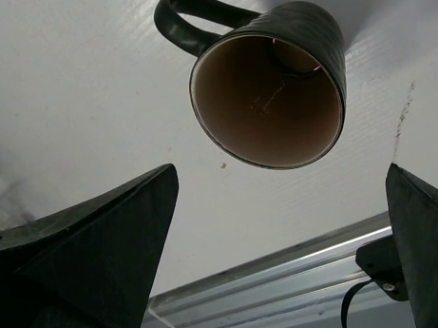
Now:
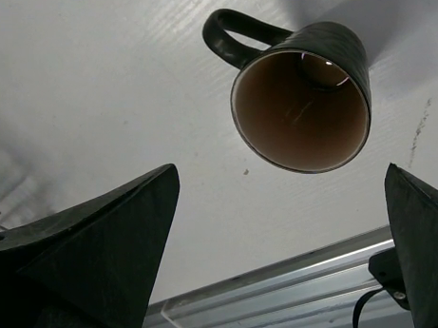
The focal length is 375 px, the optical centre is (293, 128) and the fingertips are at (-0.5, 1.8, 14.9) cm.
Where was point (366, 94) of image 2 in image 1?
[338, 82]
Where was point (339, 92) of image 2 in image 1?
[314, 79]
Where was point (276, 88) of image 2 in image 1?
[241, 77]
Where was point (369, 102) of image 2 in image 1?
[342, 90]
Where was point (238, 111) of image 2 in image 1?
[198, 104]
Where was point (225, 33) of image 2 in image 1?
[179, 17]
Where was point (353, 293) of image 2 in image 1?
[342, 285]
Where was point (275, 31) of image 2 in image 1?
[239, 13]
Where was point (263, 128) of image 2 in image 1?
[229, 122]
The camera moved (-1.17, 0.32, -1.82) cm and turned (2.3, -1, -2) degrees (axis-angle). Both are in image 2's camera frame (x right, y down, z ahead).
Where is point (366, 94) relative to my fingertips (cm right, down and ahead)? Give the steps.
In image 1: (338, 82)
Lens distortion: small
Without the rotation = (338, 82) rotated by (-2.3, 1, 2) degrees = (346, 99)
Parallax in x = 346 - 366 = -20 px
Pixels from centre = 346 - 293 = 53 px
Depth = (focal length * move right - pixels from centre * move ahead) / parallax = (375 * (-1.17) - 53 * (-1.82)) / (-20) = (-438.75 - (-96.46)) / (-20) = -342.29 / (-20) = 17.1 cm
Right of the camera = (x - centre x) * depth / focal length = (366 - 293) * 17.1 / 375 = 3.3 cm
Down from the camera = (y - centre y) * depth / focal length = (94 - 128) * 17.1 / 375 = -1.6 cm
Offset = (right, down, depth) - fingertips = (3.3, -1.6, 17.1) - (-0.5, 1.8, 14.9) = (3.8, -3.4, 2.2) cm
Would the fingertips close on that exact spot? no
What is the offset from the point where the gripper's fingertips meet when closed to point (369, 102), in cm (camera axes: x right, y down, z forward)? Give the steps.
In image 1: (342, 90)
Lens distortion: small
Without the rotation = (342, 90) rotated by (-2.3, 1, 2) degrees = (350, 107)
Parallax in x = 350 - 369 = -19 px
Pixels from centre = 350 - 293 = 57 px
Depth = (focal length * move right - pixels from centre * move ahead) / parallax = (375 * (-1.17) - 57 * (-1.82)) / (-19) = (-438.75 - (-103.74)) / (-19) = -335.01 / (-19) = 17.6 cm
Right of the camera = (x - centre x) * depth / focal length = (369 - 293) * 17.6 / 375 = 3.6 cm
Down from the camera = (y - centre y) * depth / focal length = (102 - 128) * 17.6 / 375 = -1.2 cm
Offset = (right, down, depth) - fingertips = (3.6, -1.2, 17.6) - (-0.5, 1.8, 14.9) = (4.1, -3.0, 2.7) cm
Would the fingertips close on that exact spot? no
